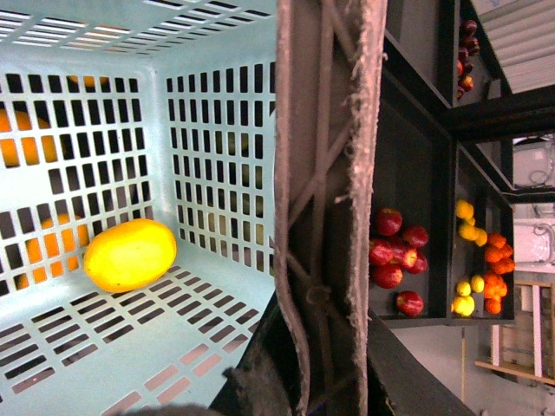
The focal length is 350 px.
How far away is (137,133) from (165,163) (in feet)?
0.125

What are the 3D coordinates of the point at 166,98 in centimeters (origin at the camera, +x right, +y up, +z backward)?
(-10.5, 10.8, -32.7)

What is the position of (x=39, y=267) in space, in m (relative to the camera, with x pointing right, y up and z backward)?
(-0.200, -0.046, -0.289)

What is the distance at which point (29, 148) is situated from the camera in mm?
265

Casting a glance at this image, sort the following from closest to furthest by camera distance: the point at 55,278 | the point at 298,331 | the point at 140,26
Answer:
the point at 298,331, the point at 140,26, the point at 55,278

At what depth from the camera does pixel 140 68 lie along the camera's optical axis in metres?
0.314

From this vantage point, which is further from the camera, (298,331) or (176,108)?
(176,108)

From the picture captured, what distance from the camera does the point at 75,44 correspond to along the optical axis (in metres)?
0.249

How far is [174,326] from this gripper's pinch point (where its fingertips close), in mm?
211

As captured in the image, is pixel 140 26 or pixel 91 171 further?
pixel 91 171

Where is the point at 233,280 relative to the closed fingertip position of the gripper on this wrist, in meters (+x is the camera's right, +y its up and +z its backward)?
(-0.050, -0.043, -0.228)

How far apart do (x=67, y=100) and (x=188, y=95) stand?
96 millimetres

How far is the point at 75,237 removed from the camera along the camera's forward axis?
0.303 metres

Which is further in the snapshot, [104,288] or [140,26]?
[104,288]

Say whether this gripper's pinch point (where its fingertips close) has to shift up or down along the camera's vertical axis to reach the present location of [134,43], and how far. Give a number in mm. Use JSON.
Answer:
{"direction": "up", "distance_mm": 150}

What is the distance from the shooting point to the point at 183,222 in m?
0.364

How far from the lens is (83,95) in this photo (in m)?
0.285

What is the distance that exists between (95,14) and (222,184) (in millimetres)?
152

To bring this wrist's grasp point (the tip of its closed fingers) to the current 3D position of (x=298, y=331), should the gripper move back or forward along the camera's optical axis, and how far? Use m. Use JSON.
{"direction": "back", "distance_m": 0.033}

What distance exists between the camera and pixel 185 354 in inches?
9.96

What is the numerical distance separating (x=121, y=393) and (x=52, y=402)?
1.66 inches

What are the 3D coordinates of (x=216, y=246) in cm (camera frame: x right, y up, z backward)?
(-6.0, -3.3, -34.0)

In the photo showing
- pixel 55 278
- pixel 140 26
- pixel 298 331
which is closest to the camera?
pixel 298 331

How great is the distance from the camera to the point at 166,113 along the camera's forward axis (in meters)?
0.335

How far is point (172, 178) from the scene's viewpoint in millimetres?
350

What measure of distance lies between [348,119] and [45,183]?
0.952 feet

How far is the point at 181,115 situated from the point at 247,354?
332 mm
